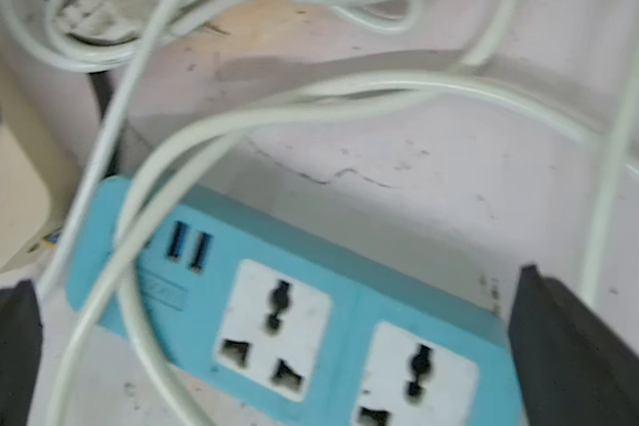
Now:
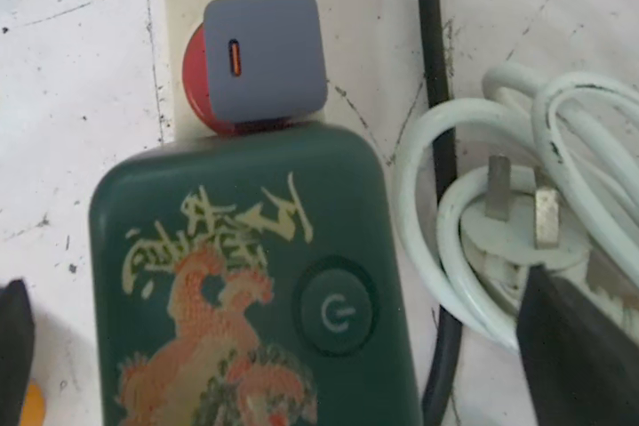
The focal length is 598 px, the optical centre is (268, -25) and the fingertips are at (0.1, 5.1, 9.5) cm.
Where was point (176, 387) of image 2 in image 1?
out of view
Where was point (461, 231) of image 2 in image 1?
[58, 20]
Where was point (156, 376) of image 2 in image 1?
out of view
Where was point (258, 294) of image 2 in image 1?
out of view
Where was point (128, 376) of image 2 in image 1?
out of view
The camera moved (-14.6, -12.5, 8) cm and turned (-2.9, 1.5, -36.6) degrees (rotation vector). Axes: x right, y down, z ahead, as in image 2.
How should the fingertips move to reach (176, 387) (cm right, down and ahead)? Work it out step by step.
In image 1: out of view, so can't triangulate
Depth by eye ≈ 10.5 cm
Right of the camera ≈ -1.6 cm
Down from the camera ≈ 6.8 cm
From the fingertips = (right, down, depth) − fingertips = (-1.6, 6.8, 10.5) − (0.1, 5.1, 9.5) = (-1.7, 1.7, 1.0) cm
Between the fingers? no
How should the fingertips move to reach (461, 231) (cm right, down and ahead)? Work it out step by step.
In image 1: (58, 20)
Lens distortion: small
With the camera's turn undone = (58, 20) rotated by (2.9, -1.5, 36.6) degrees = (65, -149)
Shift in x = 65 − 461 = -396 px
Pixels from centre = 65 − 268 = -203 px
Depth = (focal length × move right − pixels from centre × move ahead) / shift = (598 × (-14.6) − (-203) × 8) / (-396) = (-8730.8 − (-1624)) / (-396) = -7106.8 / (-396) = 17.9 cm
Right of the camera ≈ 5.8 cm
Down from the camera ≈ 7.2 cm
From the fingertips = (right, down, depth) − fingertips = (5.8, 7.2, 17.9) − (0.1, 5.1, 9.5) = (5.7, 2.1, 8.4) cm
Between the fingers? no
